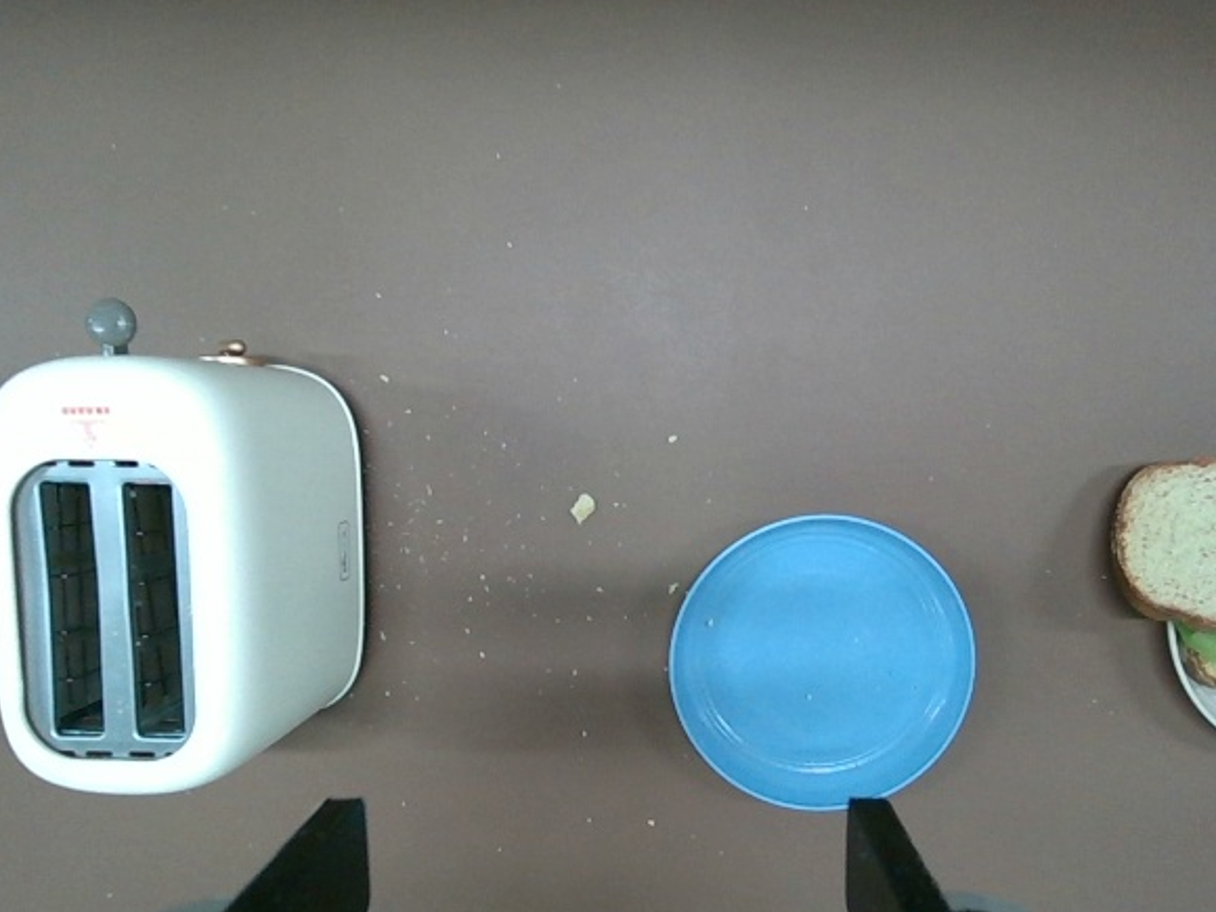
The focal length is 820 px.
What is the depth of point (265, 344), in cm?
54.0
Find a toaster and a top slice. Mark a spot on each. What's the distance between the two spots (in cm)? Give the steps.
Toaster: pixel (177, 535), depth ≈ 39.0 cm
Top slice: pixel (1214, 539), depth ≈ 49.5 cm
Gap across the image ≈ 57.4 cm
Depth gap = 49.5 - 39.0 = 10.5 cm
Straight-line distance = √(gap across the image² + depth gap²) = √(57.4² + 10.5²) = 58.4 cm
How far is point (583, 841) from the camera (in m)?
0.570
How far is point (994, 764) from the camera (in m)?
0.556
